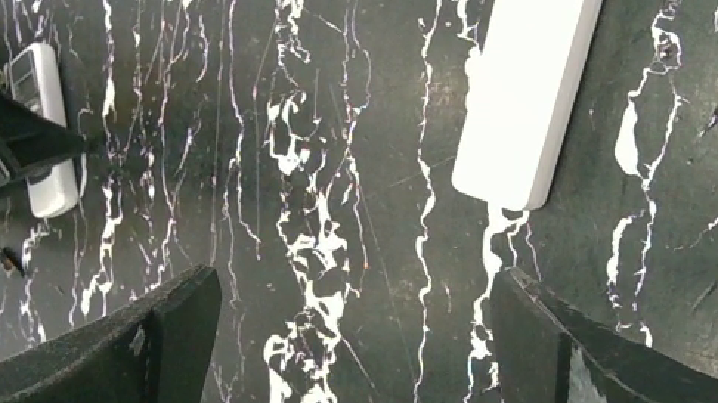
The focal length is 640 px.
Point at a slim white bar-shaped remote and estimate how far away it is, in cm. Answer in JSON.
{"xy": [542, 34], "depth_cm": 23.6}
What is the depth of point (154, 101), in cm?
42.7
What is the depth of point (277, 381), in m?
0.37
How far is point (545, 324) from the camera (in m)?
0.10
